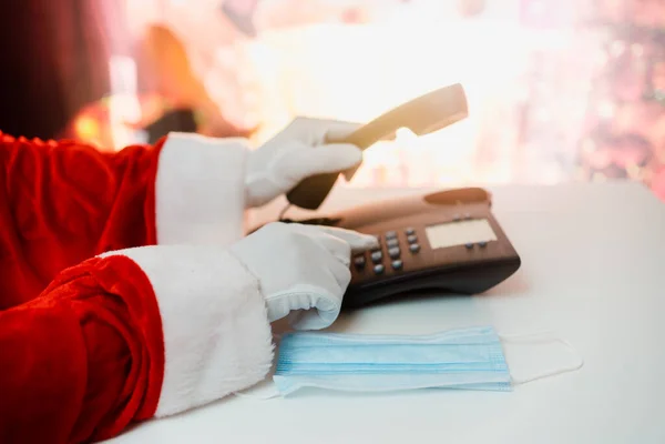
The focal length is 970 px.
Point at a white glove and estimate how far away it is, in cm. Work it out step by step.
Pixel: (302, 270)
Endpoints: (231, 252), (350, 278)
Apparent span = sqrt((350 - 231)^2 + (278 - 252)^2) = 122 px
Real span ≈ 9.4 cm
Depth = focal length * real span / apparent span = 970 * 9.4 / 122 = 74.7 cm
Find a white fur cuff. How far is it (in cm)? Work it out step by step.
Pixel: (206, 323)
Endpoints: (184, 245), (224, 394)
Apparent span = sqrt((224 - 184)^2 + (394 - 245)^2) = 154 px
Real span ≈ 11.0 cm
Depth = focal length * real span / apparent span = 970 * 11.0 / 154 = 69.3 cm
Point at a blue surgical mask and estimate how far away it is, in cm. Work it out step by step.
Pixel: (401, 362)
Endpoints: (277, 364), (581, 360)
Apparent span = sqrt((581 - 277)^2 + (364 - 360)^2) = 304 px
Real span ≈ 22.6 cm
Depth = focal length * real span / apparent span = 970 * 22.6 / 304 = 72.1 cm
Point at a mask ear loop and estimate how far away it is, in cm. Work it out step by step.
Pixel: (536, 340)
Endpoints: (499, 337), (582, 366)
Apparent span = sqrt((582 - 499)^2 + (366 - 337)^2) = 88 px
Real span ≈ 6.9 cm
Depth = focal length * real span / apparent span = 970 * 6.9 / 88 = 76.1 cm
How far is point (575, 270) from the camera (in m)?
0.869
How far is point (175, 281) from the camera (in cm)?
68.7
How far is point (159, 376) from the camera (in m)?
0.667
